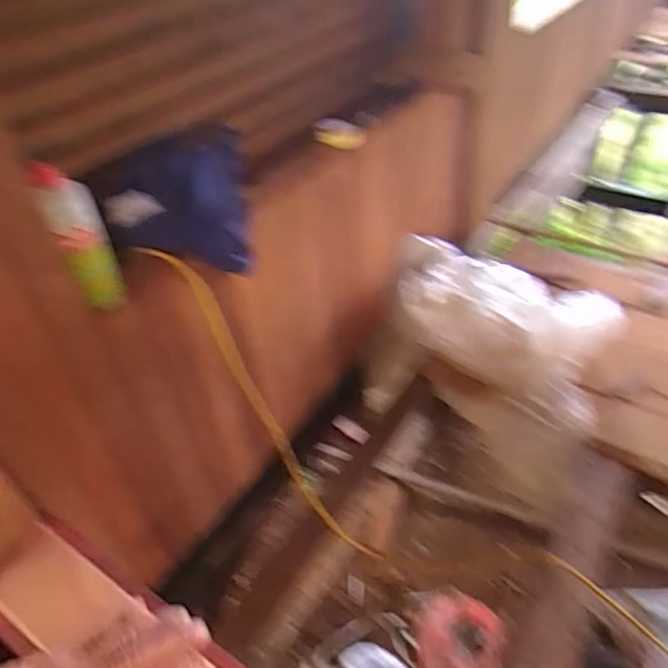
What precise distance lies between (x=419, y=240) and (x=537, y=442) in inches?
25.23

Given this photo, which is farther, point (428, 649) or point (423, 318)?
point (428, 649)

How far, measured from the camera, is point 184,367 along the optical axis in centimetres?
100.5

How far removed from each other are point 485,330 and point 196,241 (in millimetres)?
757

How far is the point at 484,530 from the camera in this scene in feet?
6.453

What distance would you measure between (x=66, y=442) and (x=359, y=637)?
137.2 centimetres

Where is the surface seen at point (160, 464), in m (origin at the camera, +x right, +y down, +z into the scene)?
(-0.324, 0.244, 1.032)

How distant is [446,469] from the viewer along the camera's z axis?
2248 mm

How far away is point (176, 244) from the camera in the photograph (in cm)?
88.3

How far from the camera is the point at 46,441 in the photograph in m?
0.833

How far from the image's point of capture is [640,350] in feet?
4.734

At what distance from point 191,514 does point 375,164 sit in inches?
34.62

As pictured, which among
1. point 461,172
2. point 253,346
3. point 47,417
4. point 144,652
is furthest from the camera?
point 461,172

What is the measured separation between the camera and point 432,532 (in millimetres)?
2046

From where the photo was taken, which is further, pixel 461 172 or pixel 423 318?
pixel 461 172

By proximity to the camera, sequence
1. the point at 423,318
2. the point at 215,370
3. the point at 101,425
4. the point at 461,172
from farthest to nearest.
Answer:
1. the point at 461,172
2. the point at 423,318
3. the point at 215,370
4. the point at 101,425

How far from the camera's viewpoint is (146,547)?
1026 mm

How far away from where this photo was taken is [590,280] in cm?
178.3

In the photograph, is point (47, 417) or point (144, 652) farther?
point (47, 417)

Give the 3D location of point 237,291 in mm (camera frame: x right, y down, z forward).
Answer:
(-190, -85, 1066)

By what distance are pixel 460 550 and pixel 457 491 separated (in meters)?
0.252

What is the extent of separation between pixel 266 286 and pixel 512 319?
595mm

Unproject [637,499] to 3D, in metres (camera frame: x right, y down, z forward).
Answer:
(0.714, 0.388, 1.271)
